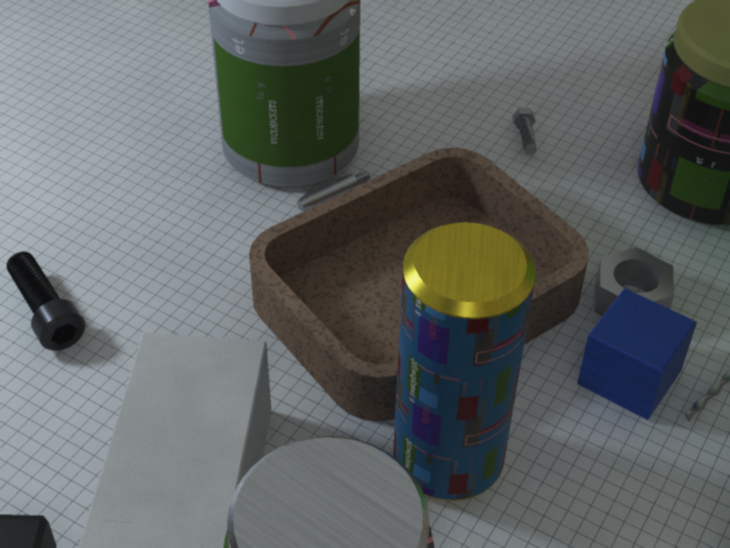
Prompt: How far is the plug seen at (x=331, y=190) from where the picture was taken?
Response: 0.673 m

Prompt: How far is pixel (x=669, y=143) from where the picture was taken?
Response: 0.645 m

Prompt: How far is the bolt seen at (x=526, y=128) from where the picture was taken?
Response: 0.715 m

